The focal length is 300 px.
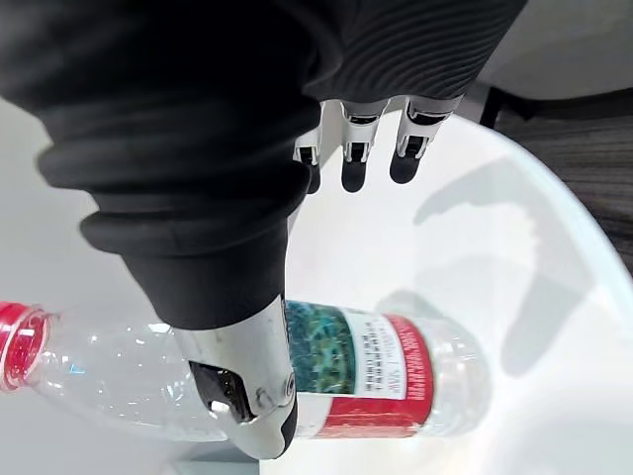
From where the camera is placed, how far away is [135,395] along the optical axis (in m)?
0.113

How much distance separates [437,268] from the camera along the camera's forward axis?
212 millimetres

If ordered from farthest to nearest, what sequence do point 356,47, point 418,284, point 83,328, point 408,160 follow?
point 418,284 → point 408,160 → point 83,328 → point 356,47

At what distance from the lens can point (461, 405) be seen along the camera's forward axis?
148 mm

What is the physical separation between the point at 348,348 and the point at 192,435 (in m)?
0.073

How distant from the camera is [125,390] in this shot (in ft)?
0.371

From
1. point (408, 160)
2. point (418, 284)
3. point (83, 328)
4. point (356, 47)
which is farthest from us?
point (418, 284)

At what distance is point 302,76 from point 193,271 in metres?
0.041

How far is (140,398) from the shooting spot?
0.113m

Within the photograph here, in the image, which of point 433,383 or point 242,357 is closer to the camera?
point 242,357

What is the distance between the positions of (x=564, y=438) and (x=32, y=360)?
211 mm

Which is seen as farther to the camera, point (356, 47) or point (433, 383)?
point (433, 383)

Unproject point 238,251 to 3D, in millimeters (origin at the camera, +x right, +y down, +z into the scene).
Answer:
(-14, 0, 58)

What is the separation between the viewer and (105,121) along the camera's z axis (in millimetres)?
42

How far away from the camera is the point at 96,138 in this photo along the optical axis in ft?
0.145

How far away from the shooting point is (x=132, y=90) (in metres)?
0.039

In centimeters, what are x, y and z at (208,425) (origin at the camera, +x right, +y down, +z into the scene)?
(-3.9, 6.8, 11.6)

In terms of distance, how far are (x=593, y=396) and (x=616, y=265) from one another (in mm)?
54

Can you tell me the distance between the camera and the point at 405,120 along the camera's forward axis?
0.440ft

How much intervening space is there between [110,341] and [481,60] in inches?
5.82

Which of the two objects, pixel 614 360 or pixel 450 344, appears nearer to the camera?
pixel 614 360

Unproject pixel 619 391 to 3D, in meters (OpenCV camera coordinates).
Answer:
(0.119, 0.054, 0.112)

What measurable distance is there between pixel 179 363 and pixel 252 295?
0.070 metres
